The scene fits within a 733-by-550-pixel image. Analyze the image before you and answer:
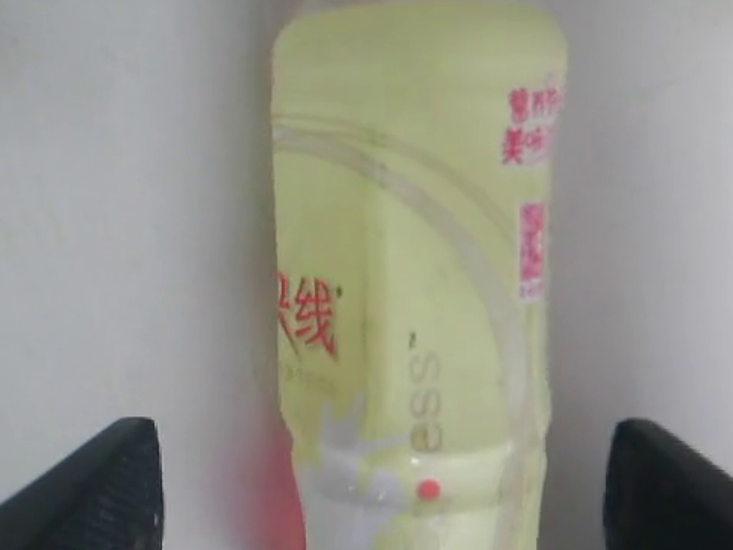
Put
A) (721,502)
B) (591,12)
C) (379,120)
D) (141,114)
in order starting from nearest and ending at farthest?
(721,502) < (379,120) < (141,114) < (591,12)

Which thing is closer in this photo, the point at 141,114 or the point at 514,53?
the point at 514,53

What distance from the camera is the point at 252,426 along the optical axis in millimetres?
201

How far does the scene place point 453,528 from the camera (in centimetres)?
15.3

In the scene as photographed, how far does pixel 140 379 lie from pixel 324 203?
7.6 centimetres

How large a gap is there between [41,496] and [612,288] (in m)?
0.183

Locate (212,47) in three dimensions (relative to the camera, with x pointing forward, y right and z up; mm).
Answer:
(183, -38, 56)

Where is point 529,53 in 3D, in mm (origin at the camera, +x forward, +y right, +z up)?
(141, 31, 42)

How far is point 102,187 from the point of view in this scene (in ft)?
0.592

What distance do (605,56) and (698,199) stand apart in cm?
5.7

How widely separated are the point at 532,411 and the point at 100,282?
0.349 ft

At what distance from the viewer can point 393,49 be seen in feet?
0.446

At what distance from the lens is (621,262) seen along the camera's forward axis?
0.232 metres

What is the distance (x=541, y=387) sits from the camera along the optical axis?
0.159m

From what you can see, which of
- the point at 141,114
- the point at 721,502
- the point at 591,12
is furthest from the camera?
the point at 591,12

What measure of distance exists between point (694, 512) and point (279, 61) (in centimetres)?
11.1

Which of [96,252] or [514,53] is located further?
[96,252]

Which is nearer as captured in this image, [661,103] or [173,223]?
[173,223]

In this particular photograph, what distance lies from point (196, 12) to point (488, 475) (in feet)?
0.414

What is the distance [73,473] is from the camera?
0.318 feet

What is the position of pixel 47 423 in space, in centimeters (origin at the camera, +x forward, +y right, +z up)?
(18.5, -7.7, -3.6)

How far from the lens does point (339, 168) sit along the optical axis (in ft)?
0.473

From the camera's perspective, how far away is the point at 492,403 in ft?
0.491
